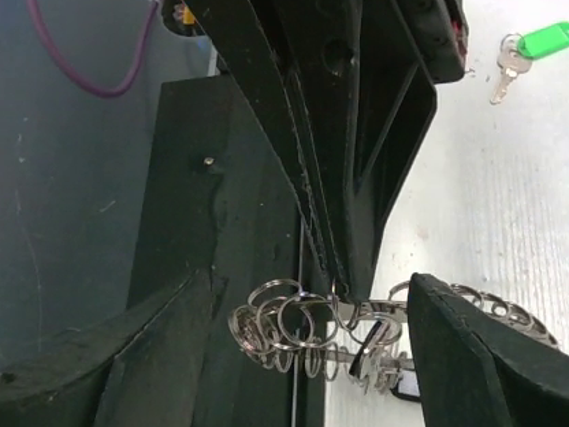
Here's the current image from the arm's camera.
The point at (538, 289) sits 34.0 cm from the camera.
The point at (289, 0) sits 13.4 cm from the camera.
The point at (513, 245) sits 35.5 cm from the camera.
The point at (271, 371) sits 37.2 cm from the camera.
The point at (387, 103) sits 17.1 cm from the camera.
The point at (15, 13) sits 59.8 cm from the camera.
